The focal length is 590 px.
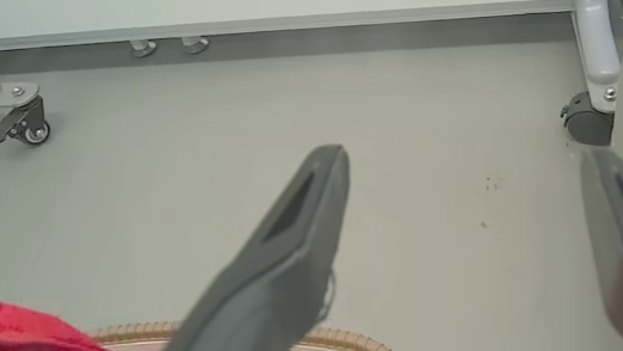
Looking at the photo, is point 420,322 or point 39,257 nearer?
point 420,322

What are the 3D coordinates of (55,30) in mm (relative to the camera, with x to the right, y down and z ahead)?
(-363, -212, 921)

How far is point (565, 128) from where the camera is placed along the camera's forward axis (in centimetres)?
64.2

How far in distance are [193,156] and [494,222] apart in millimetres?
394

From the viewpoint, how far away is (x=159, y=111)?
0.871 metres

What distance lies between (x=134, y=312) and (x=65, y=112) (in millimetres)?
400

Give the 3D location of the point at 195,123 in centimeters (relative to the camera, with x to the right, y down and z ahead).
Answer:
(-15.1, -7.1, 83.1)

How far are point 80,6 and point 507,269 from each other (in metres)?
0.683

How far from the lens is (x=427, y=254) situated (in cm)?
58.9

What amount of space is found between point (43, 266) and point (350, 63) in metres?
0.440

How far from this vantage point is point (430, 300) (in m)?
0.557

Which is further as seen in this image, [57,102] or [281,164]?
[57,102]

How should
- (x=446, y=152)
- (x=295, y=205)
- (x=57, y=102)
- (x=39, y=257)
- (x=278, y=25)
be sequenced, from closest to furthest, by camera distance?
(x=295, y=205), (x=446, y=152), (x=39, y=257), (x=278, y=25), (x=57, y=102)

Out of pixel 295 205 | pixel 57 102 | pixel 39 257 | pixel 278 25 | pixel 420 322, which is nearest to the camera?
pixel 295 205

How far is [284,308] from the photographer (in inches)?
3.41

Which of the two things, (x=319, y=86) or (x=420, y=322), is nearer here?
(x=420, y=322)

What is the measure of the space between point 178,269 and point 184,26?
0.366 m

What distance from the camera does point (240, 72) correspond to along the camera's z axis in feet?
2.910

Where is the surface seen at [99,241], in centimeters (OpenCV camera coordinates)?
(-23.2, 7.2, 73.3)

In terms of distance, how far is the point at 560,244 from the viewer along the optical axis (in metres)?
0.551

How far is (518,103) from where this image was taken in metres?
0.688

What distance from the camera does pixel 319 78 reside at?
827 mm

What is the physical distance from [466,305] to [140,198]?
1.371 ft
